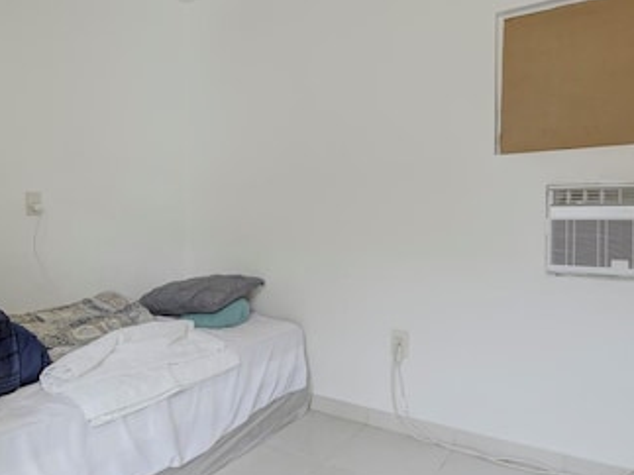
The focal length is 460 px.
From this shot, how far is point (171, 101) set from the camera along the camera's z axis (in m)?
2.96

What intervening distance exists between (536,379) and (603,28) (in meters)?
1.46

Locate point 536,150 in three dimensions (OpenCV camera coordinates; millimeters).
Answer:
(923, -372, 1949)

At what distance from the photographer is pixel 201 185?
9.76ft

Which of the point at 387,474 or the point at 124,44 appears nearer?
the point at 387,474

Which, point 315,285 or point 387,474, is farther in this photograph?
point 315,285

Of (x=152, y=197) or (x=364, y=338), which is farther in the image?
(x=152, y=197)

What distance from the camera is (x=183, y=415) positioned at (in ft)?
5.66

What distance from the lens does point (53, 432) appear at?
1.32 meters

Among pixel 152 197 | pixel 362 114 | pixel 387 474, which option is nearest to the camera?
pixel 387 474

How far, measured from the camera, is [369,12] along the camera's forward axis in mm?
2331

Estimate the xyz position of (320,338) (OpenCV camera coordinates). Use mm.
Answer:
(15, 553, 2528)

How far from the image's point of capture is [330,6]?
2.45m

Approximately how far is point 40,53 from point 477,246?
2.34 m

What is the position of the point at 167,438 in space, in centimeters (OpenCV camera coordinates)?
(-55, 73, 165)

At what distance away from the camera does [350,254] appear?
7.94ft

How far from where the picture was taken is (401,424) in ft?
7.52

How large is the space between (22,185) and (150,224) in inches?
30.2

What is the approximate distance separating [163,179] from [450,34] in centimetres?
188

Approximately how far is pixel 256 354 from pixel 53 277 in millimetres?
1161

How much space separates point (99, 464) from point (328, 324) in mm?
1331

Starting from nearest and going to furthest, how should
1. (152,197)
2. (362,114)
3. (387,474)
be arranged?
(387,474) < (362,114) < (152,197)

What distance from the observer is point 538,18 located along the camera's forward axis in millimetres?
1956
